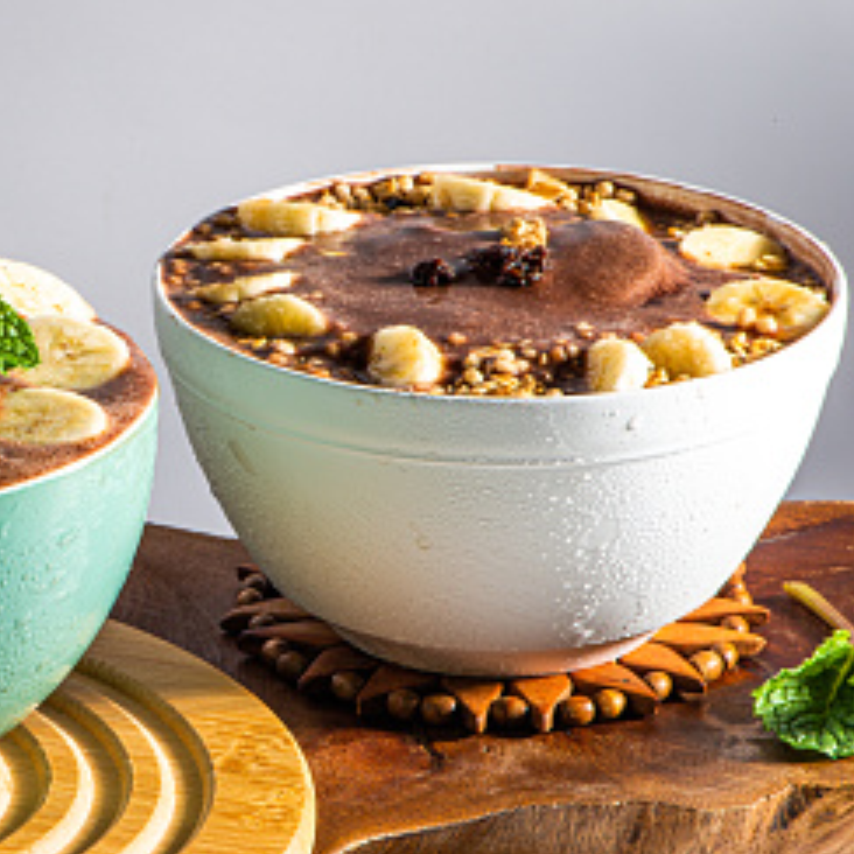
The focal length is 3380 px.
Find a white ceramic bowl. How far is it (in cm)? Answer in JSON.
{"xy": [502, 481], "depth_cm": 71.8}
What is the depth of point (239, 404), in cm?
73.9
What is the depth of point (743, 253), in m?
0.786
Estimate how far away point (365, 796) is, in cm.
73.2
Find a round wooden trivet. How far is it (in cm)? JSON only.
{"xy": [495, 698], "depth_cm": 76.3}
